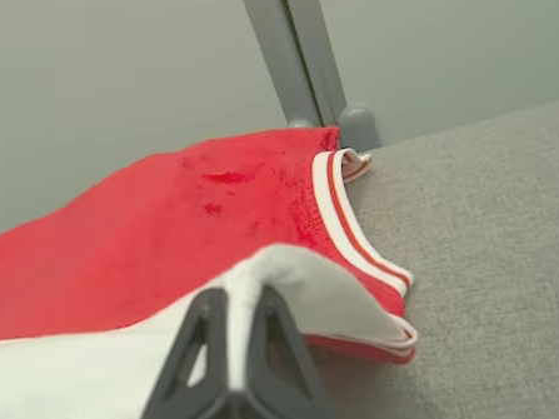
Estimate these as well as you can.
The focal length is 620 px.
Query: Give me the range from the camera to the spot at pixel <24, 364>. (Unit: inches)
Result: Roughly 5.8 in.
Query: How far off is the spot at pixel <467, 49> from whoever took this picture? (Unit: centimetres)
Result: Estimated at 67.7 cm.
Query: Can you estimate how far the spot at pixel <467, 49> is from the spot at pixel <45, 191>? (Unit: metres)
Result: They're about 0.549 m apart.
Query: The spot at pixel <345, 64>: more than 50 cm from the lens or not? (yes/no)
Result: Yes.
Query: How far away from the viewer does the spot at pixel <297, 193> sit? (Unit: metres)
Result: I'd estimate 0.320 m.
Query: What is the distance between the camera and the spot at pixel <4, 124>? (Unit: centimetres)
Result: Roughly 76.3 cm.
